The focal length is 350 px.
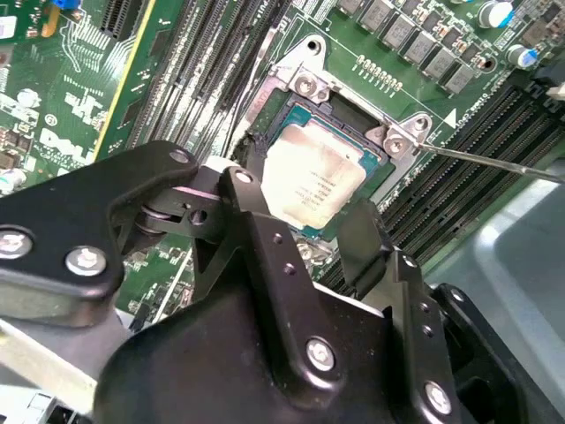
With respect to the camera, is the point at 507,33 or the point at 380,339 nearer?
the point at 380,339

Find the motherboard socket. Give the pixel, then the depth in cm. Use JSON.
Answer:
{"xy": [305, 84], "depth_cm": 14.0}

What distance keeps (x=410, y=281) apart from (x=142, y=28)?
0.113m

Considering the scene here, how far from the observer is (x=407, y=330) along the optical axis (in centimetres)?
8.0

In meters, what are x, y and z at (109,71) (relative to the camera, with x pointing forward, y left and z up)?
(0.145, 0.072, 0.057)

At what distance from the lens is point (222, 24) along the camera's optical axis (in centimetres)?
13.3

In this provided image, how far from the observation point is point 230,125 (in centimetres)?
15.3

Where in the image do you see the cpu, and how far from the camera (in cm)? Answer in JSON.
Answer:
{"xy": [313, 181], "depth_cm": 15.9}

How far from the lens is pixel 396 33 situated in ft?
0.417

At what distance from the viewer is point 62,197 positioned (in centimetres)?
6.9

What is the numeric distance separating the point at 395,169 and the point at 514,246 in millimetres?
67

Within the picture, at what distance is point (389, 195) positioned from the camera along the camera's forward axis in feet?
0.555

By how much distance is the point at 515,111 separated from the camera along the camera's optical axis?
144mm

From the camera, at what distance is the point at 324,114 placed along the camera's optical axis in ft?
0.483

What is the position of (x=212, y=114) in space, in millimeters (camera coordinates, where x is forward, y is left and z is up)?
(151, 30, 41)

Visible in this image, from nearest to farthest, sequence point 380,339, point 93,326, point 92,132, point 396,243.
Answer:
point 93,326
point 380,339
point 92,132
point 396,243

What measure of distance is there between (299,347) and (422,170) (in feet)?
0.413

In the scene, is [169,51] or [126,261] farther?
[126,261]

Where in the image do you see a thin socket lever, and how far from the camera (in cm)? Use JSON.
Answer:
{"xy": [494, 162], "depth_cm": 11.2}

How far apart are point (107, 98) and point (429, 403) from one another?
159mm
